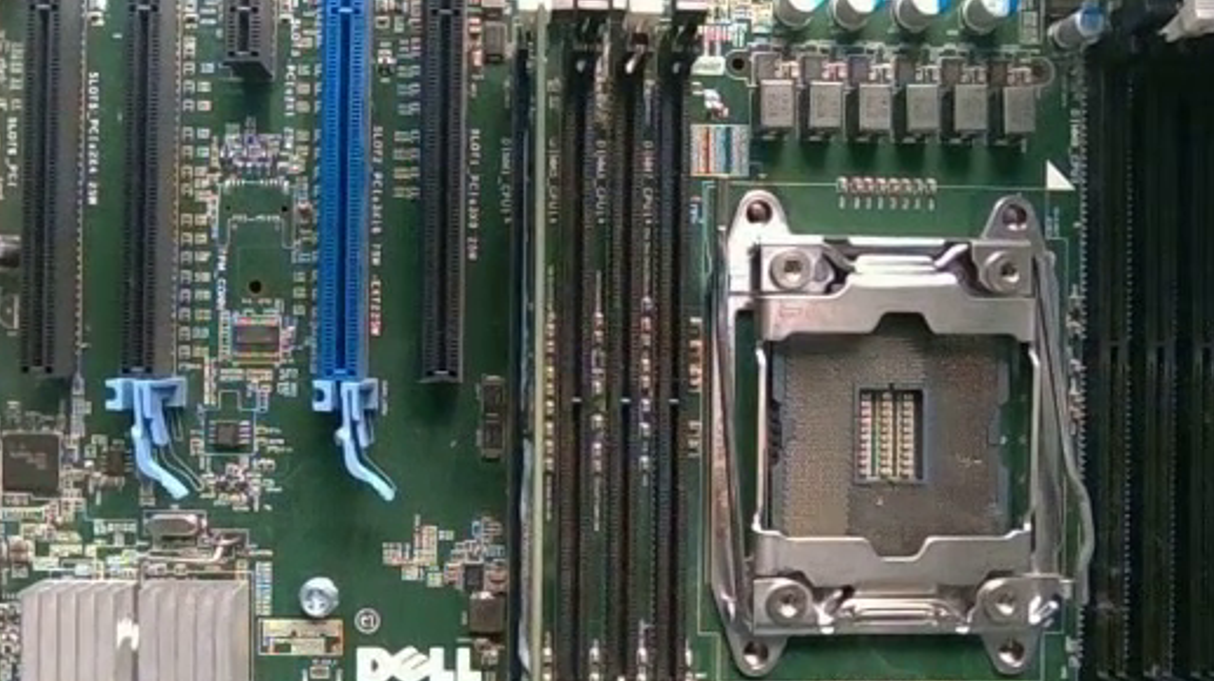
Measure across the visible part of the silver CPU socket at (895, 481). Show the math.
Real size ~ 8.4 cm
Edge pixels: (895, 240), (895, 635)
Apparent size = 635 - 240 = 395 px
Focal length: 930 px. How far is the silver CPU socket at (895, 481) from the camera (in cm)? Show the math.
Depth = focal length * real size / apparent size = 930 * 8.4 / 395 = 19.8 cm
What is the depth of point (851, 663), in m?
0.199
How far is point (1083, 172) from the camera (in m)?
0.201
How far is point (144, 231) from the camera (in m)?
0.192
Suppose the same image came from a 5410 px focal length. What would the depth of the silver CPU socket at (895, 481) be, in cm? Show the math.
Depth = focal length * real size / apparent size = 5410 * 8.4 / 395 = 115.0 cm
